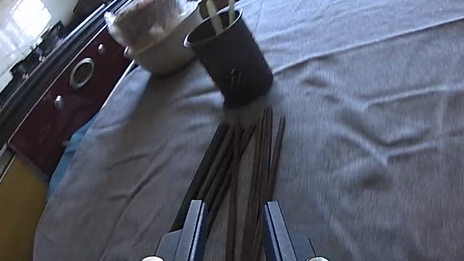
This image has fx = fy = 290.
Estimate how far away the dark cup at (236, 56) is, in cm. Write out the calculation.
Real span ≈ 6.9 cm
Edge pixels: (207, 72), (257, 45)
Span in the image = √((257 - 207)² + (72 - 45)²) = 57 px
Depth = focal length × real span / span in the image = 290 × 6.9 / 57 = 35.1 cm
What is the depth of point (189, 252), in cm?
8.8
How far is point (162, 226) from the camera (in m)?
0.295
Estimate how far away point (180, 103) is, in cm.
46.1
